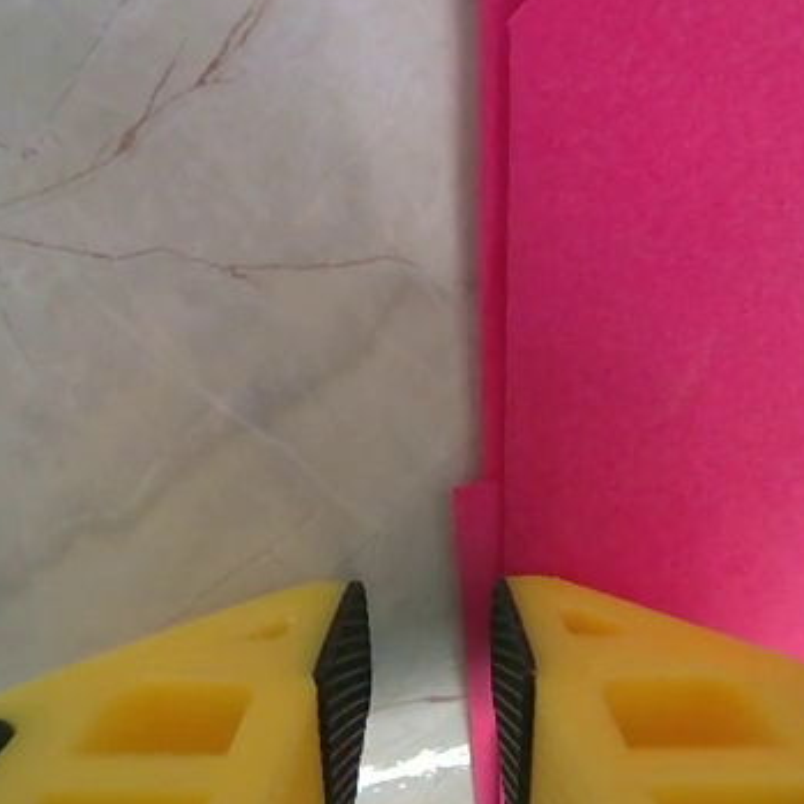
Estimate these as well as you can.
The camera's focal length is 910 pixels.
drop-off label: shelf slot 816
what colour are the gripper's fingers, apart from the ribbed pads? the fingers are yellow.
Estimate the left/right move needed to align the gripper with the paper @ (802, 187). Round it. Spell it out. Right: four centimetres.
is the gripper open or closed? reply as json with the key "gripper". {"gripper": "open"}
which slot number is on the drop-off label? slot 816
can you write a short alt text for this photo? a robot gripper reaches over a marbled surface beside a flat, folded-looking item.
